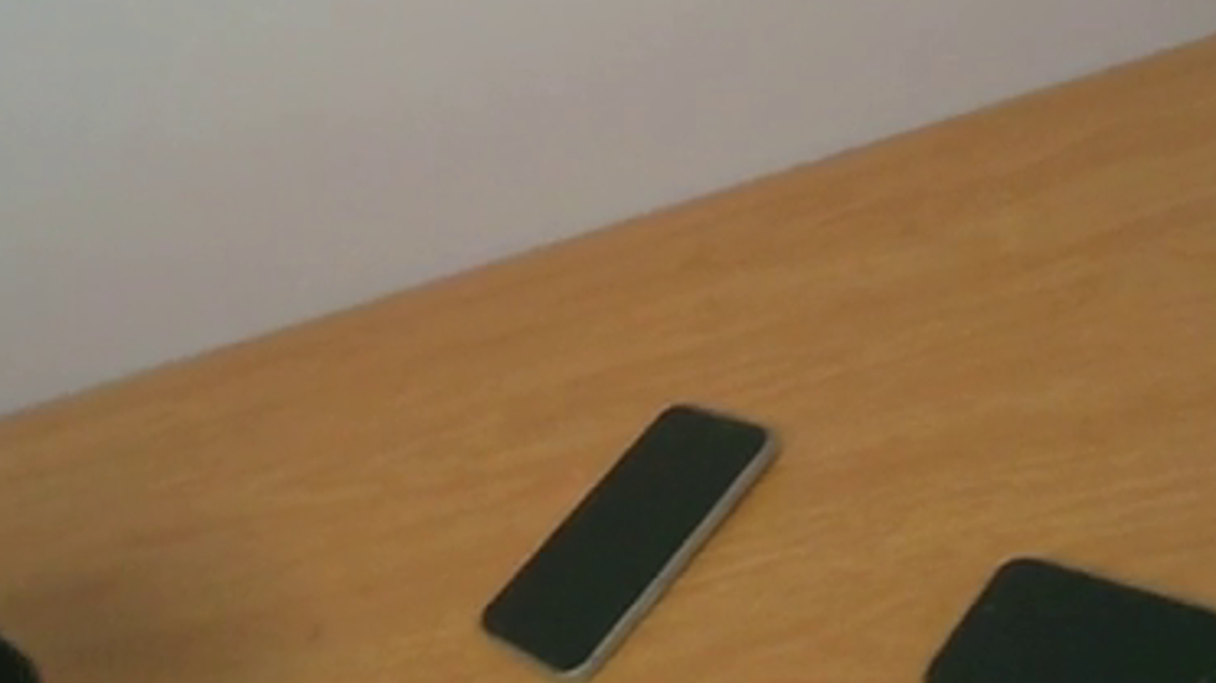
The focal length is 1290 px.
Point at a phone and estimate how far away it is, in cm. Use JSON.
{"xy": [632, 534], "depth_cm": 56.4}
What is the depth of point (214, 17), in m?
0.757
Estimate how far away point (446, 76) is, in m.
0.767
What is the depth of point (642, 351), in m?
0.686
